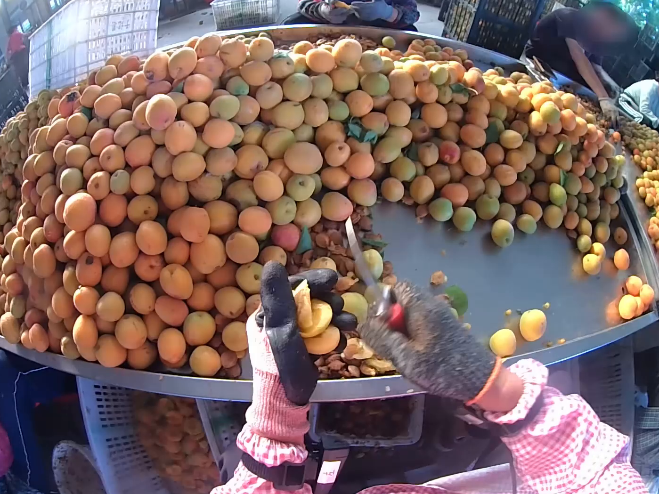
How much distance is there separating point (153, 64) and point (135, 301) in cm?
34.4

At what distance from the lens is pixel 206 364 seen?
1.091ft

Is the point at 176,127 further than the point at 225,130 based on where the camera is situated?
No

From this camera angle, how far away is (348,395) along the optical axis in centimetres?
30.8

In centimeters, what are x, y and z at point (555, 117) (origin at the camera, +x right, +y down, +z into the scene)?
(47.1, -28.8, 42.6)

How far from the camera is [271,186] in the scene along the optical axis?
1.308 ft

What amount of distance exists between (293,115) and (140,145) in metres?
0.24

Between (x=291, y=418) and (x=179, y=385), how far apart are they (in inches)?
7.29

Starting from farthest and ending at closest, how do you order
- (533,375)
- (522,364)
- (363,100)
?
(363,100), (522,364), (533,375)

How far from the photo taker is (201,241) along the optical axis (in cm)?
35.7

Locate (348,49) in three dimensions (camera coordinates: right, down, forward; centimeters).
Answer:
(2.8, -32.9, 39.9)

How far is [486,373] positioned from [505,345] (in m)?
0.22

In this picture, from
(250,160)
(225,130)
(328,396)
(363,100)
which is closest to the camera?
(328,396)

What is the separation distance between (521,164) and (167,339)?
0.68m

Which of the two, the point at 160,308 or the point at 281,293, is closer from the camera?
the point at 281,293

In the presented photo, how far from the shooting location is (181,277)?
0.34m

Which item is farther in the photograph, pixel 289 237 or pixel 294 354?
pixel 289 237

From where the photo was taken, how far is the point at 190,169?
347mm

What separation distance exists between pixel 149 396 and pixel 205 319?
499mm

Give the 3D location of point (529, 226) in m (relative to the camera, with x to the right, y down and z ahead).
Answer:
(0.386, -0.048, 0.465)

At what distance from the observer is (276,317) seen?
8.95 inches

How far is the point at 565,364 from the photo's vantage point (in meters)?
0.30

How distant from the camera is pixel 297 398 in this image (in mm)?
225
